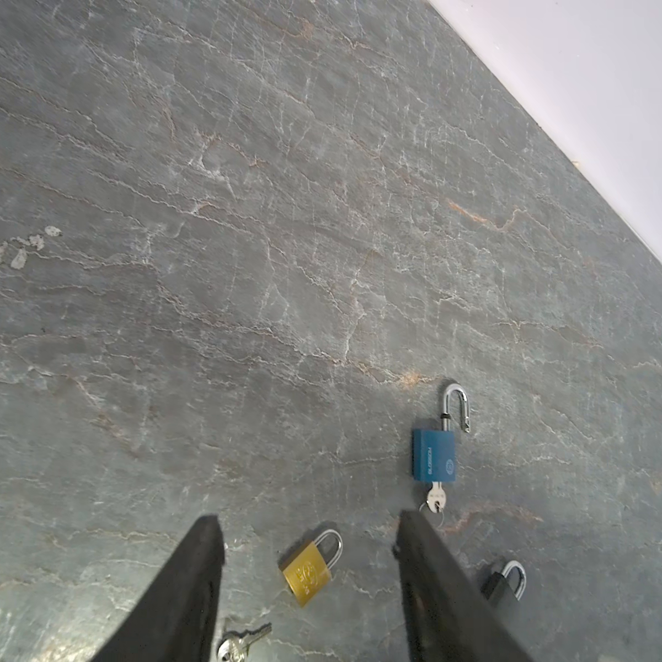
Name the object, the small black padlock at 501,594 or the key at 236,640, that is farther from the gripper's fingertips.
the small black padlock
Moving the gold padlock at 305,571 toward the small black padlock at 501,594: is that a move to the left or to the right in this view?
right
